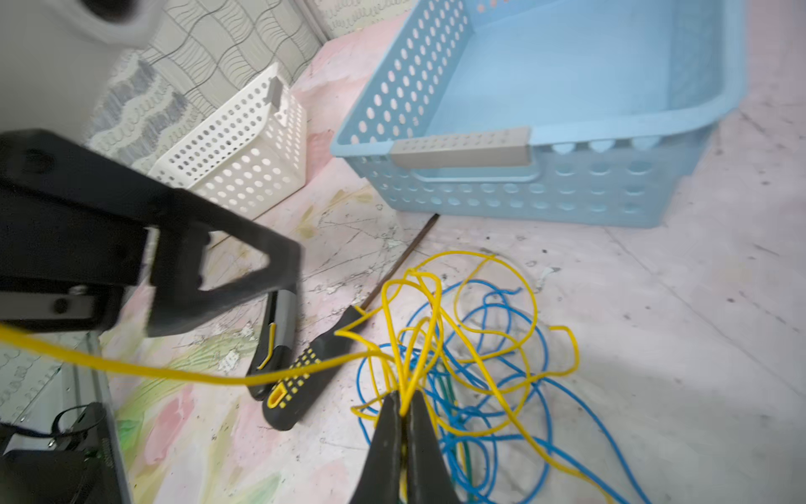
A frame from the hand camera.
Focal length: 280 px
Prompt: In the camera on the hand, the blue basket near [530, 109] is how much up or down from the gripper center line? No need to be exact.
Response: 78 millimetres up

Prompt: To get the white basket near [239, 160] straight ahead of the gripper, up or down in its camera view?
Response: up

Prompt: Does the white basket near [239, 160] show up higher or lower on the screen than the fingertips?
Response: higher

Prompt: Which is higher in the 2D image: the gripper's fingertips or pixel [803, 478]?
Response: the gripper's fingertips

